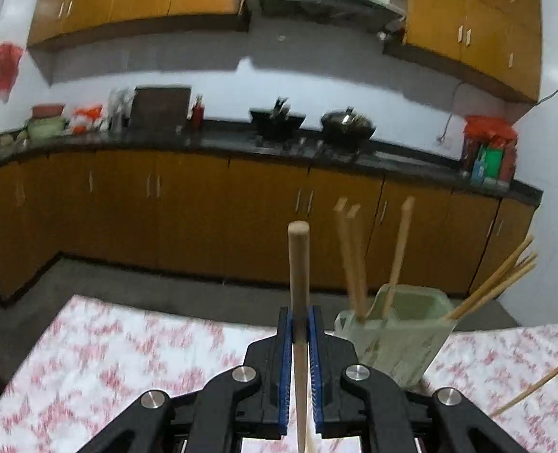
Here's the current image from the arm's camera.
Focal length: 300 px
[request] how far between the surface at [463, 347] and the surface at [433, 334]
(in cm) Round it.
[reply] 24
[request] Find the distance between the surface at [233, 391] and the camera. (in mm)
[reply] 69
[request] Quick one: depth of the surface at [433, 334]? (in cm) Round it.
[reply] 29
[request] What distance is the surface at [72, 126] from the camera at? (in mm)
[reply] 1655
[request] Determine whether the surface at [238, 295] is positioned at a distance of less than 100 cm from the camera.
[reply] no
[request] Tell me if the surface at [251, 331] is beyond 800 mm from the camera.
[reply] no
